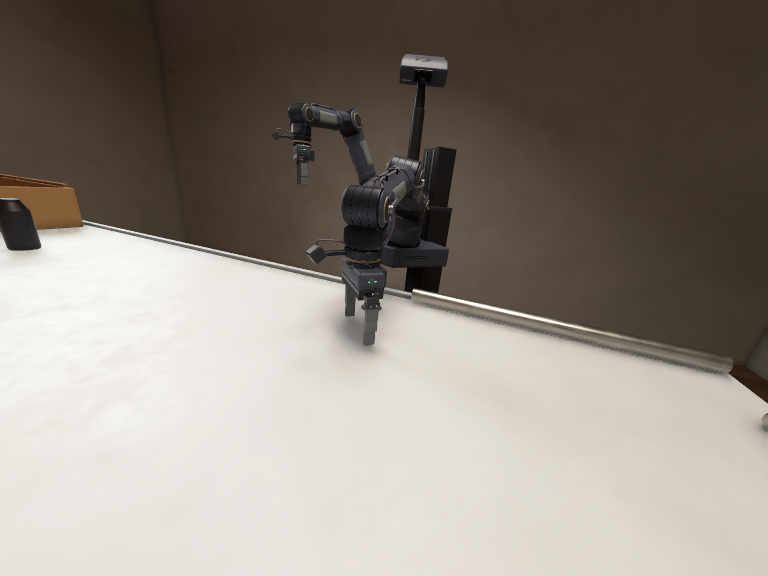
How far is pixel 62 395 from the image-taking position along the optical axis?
0.344 m

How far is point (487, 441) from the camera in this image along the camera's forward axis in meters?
0.337

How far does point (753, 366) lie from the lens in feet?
6.817

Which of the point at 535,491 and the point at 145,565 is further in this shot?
the point at 535,491

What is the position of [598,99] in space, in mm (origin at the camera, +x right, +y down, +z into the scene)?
(1562, -1373, 2030)

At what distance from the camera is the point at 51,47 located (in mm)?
2629

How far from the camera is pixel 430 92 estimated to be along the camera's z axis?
7.937 ft

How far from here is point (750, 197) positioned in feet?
6.176

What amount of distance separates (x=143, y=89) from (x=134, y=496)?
4.794 m

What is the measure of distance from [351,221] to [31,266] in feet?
2.992

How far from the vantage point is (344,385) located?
408mm

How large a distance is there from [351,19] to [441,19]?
82.7 cm

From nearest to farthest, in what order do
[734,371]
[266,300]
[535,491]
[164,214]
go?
[535,491] → [266,300] → [734,371] → [164,214]

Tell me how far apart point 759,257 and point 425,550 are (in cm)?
313.4

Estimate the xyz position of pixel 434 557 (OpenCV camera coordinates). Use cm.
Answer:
(4.1, 21.8, 22.5)

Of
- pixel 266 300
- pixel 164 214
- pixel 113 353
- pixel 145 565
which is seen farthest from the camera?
pixel 164 214

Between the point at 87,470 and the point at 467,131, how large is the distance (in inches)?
110.30

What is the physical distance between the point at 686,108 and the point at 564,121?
70.7 cm

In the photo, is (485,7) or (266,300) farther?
(485,7)

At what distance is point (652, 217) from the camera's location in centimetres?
210.0

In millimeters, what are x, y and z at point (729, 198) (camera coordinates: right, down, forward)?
(2381, -617, 1921)

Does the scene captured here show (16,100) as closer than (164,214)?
Yes

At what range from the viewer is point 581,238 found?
7.557 ft
